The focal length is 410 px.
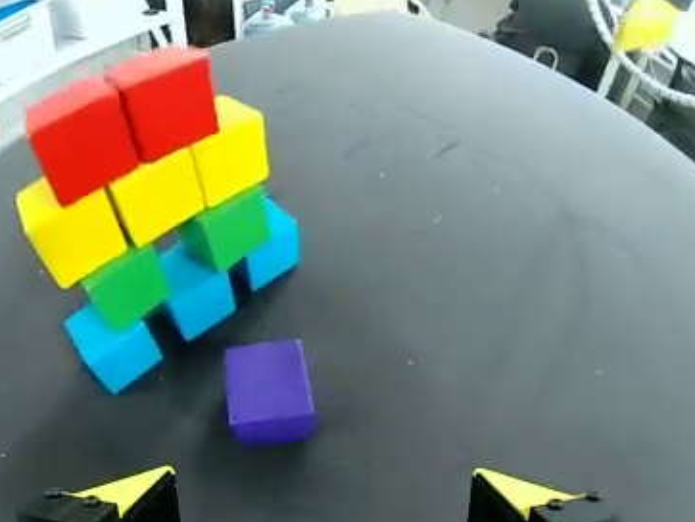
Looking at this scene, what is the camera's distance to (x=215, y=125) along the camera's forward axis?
131mm

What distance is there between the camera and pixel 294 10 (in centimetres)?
189.7

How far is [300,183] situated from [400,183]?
0.067 m

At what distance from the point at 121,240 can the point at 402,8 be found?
1547 millimetres

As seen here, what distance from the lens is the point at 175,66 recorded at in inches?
4.24

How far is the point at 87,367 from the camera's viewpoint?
161mm

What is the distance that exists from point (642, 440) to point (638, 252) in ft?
0.529

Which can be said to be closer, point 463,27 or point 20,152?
point 20,152

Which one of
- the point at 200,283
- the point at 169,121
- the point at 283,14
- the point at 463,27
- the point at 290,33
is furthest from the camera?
the point at 463,27

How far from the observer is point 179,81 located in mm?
111

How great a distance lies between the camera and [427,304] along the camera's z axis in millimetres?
205

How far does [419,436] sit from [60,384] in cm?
17.2

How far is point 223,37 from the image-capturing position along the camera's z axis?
1752 millimetres

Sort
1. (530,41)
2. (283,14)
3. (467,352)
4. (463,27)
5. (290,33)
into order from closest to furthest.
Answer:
(467,352), (290,33), (530,41), (283,14), (463,27)

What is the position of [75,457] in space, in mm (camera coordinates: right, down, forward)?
(-119, 81, 131)

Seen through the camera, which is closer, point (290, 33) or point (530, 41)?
point (290, 33)

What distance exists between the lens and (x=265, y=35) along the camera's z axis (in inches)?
19.11

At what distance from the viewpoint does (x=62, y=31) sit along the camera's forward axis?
1.100m

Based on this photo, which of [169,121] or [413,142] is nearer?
[169,121]

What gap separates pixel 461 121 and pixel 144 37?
67.92 inches

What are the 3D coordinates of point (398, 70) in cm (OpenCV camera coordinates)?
(5.9, -21.8, 42.1)

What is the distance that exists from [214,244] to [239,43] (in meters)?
0.425

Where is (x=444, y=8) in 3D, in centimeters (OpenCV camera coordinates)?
(78.7, -205.0, 272.1)
